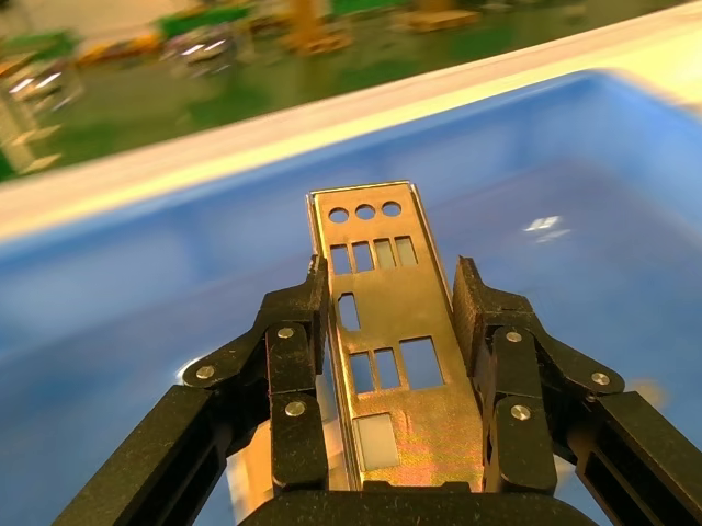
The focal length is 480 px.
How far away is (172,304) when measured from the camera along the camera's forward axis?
33.5 centimetres

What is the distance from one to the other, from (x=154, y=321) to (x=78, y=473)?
10.0 cm

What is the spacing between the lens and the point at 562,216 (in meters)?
0.377

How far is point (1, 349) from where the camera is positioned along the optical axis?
1.025 ft

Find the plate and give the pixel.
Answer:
[386, 328]

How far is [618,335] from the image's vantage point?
0.299 metres

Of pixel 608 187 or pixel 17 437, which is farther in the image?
pixel 608 187

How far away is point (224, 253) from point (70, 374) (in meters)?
0.121

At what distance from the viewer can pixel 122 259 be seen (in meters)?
0.309

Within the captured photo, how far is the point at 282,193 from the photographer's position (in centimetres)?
32.7

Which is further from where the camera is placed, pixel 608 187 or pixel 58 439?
pixel 608 187

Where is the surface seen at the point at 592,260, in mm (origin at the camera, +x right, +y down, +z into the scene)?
(179, -2, 344)

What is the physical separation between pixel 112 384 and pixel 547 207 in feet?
1.119

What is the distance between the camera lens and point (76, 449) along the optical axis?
271mm

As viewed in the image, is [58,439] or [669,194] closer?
[58,439]

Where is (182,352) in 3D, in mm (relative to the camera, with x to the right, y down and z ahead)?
(-107, 57, 308)

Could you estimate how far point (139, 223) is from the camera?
303 mm

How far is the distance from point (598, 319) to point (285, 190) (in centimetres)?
22.6
